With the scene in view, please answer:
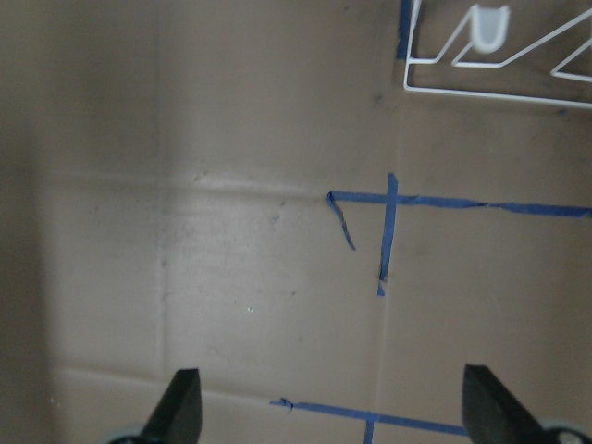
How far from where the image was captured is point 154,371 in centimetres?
50.9

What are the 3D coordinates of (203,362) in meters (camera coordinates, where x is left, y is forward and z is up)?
(0.109, 0.496, -0.162)

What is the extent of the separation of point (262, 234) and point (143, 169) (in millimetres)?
150

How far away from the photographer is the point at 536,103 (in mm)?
395

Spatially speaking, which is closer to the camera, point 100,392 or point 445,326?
point 445,326

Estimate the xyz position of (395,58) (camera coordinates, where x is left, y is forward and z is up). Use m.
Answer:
(-0.093, 0.412, 0.156)

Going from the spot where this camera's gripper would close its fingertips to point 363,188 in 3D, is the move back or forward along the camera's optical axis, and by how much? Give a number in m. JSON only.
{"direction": "forward", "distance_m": 0.275}

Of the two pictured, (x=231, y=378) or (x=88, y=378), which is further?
(x=88, y=378)

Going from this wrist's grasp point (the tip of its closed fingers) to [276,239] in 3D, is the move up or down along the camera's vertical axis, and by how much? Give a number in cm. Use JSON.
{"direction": "up", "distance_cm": 3.9}

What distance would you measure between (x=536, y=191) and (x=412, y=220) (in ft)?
0.383

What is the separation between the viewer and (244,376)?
489mm

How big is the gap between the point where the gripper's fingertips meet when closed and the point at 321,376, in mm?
332

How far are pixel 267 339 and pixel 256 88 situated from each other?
0.887 ft

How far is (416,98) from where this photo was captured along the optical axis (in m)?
0.413

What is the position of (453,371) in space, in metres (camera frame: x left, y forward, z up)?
(-0.161, 0.445, -0.155)

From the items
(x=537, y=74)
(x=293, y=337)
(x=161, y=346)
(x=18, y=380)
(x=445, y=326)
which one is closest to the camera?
(x=537, y=74)

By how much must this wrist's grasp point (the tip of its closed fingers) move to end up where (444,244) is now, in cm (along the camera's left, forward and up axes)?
(-13.4, 26.8, 3.5)

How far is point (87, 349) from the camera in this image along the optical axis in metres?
0.522

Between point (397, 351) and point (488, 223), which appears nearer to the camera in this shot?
point (488, 223)

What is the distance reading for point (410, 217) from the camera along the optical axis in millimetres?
431

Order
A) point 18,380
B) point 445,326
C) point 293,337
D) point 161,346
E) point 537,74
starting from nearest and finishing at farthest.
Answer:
1. point 537,74
2. point 445,326
3. point 293,337
4. point 161,346
5. point 18,380

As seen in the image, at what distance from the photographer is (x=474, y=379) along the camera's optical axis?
136 millimetres

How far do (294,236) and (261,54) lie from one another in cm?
18.9

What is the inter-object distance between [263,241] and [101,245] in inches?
7.62

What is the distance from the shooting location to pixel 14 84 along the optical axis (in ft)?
1.601

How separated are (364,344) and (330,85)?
0.270 meters

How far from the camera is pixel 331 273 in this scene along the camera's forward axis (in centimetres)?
45.4
